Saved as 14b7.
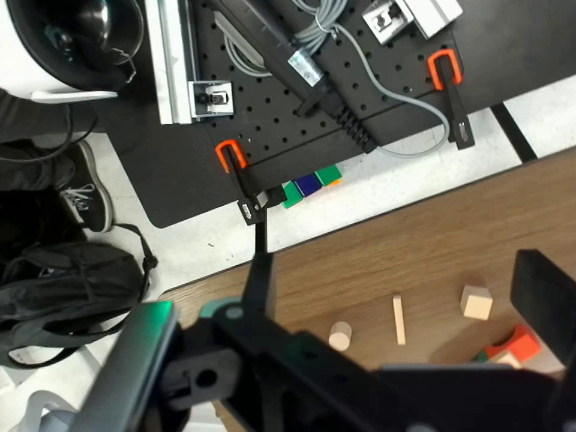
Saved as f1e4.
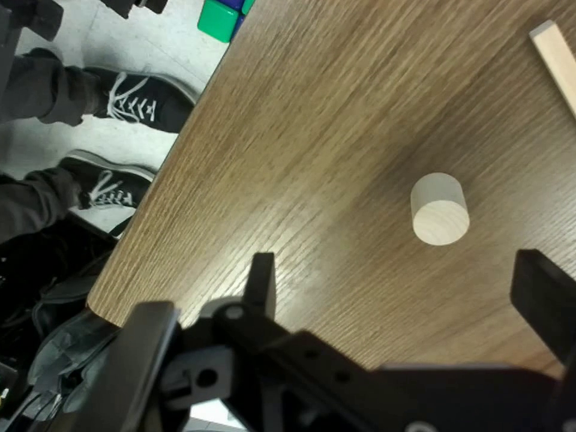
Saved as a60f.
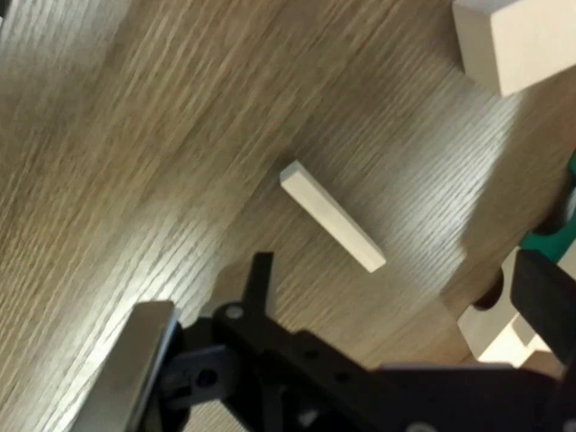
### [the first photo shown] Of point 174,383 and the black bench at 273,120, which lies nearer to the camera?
point 174,383

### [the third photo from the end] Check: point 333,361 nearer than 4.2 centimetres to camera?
no

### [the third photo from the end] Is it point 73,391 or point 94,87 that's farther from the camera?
point 73,391

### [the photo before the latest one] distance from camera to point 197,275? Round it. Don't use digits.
thirty-three centimetres

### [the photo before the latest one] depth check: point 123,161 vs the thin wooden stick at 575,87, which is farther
point 123,161

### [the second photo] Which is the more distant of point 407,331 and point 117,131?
point 117,131

